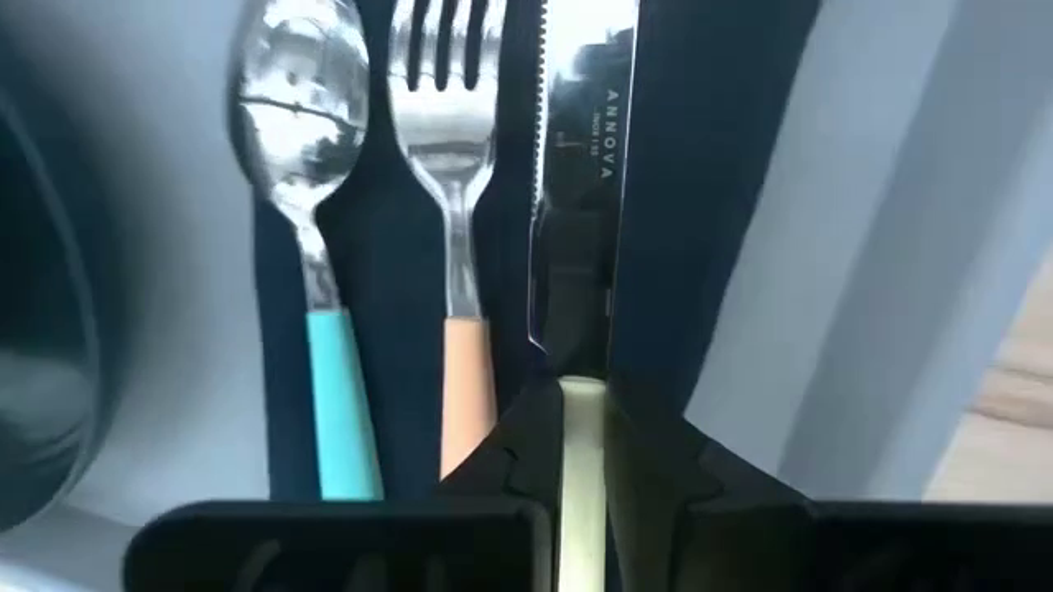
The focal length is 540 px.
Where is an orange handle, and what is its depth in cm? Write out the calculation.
Pixel: (469, 403)
Opposite edges: (442, 397), (493, 399)
Size in the image = √((493 − 442)² + (399 − 397)²) = 51 px
Actual size ≈ 1.3 cm
Distance from the camera = focal length × actual size ÷ size in the image = 540 × 1.3 ÷ 51 = 13.8 cm
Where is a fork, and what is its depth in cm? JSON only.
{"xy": [445, 117], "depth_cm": 12.0}
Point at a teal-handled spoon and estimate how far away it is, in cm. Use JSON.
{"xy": [301, 60], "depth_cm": 12.5}
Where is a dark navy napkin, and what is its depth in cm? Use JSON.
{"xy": [718, 55], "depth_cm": 11.0}
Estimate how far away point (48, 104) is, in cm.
15.2
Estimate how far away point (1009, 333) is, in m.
0.110
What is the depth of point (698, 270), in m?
0.124
